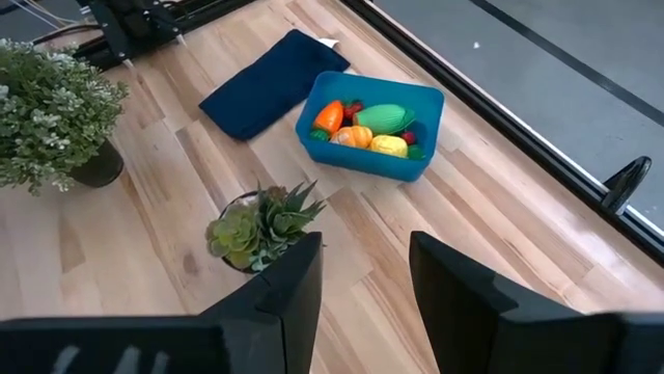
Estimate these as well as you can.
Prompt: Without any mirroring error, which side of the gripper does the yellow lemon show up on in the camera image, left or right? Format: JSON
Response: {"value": "right"}

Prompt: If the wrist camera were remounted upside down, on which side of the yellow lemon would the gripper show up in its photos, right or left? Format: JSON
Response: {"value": "right"}

